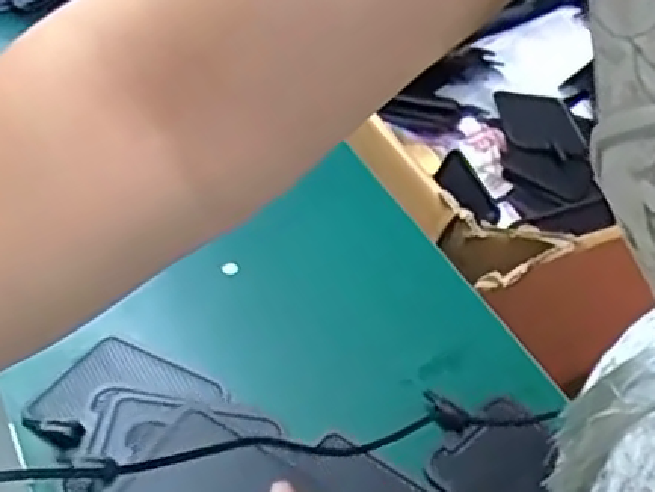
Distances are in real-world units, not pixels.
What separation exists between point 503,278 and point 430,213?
7.5 cm

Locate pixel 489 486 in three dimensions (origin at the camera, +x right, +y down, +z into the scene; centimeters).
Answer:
(9.0, 13.4, 48.4)

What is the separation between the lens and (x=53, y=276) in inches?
10.20

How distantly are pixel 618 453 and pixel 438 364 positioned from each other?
188 millimetres

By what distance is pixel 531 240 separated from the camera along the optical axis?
639 millimetres

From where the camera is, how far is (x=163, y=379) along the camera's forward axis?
1.611 feet

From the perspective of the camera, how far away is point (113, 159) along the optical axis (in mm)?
243

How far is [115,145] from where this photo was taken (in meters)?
0.24

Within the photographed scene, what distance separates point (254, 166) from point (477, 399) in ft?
1.07

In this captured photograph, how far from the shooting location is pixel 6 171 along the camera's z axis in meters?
0.24

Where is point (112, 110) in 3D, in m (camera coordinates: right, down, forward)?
(-0.059, -0.037, 0.243)

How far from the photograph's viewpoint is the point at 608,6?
0.20 meters

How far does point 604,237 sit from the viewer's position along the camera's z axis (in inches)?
25.88

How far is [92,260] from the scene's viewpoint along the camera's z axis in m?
0.26

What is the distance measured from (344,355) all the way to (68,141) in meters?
0.32

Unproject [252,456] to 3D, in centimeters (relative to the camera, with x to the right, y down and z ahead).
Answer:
(-4.0, 11.3, 46.7)
